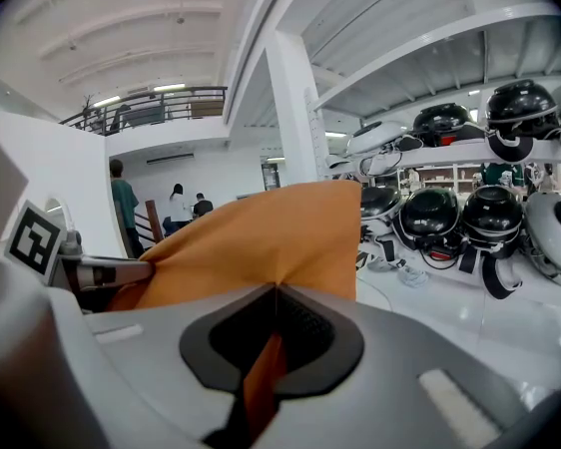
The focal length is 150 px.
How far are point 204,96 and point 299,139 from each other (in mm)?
3309

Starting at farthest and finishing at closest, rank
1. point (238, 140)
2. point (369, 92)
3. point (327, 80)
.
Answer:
point (238, 140) > point (327, 80) > point (369, 92)

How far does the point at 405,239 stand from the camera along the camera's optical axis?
564 millimetres

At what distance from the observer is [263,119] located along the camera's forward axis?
2685mm

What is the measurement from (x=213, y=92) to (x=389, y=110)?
378.2 centimetres

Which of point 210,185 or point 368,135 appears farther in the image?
point 210,185

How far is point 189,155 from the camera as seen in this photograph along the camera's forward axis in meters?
3.138

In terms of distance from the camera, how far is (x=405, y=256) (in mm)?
523

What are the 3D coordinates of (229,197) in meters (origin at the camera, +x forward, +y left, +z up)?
(4.029, 1.438, 0.756)

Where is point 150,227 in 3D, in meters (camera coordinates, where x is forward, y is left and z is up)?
(2.614, 2.754, -0.125)

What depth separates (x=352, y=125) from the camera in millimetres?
3247

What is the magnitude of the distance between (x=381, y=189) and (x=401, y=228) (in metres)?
0.305

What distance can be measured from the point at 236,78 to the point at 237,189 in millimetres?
2939

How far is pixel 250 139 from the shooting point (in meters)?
3.645

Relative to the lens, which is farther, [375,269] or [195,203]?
[195,203]

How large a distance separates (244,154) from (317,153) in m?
3.817

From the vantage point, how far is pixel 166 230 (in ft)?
10.955

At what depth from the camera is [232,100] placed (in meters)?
1.895

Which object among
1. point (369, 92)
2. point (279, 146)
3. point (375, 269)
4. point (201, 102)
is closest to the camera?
point (369, 92)

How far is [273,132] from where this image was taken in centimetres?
343.9

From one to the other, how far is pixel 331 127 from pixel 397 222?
344.7 cm

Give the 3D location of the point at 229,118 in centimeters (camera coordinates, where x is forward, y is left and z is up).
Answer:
(241.4, 99.9, 203.8)
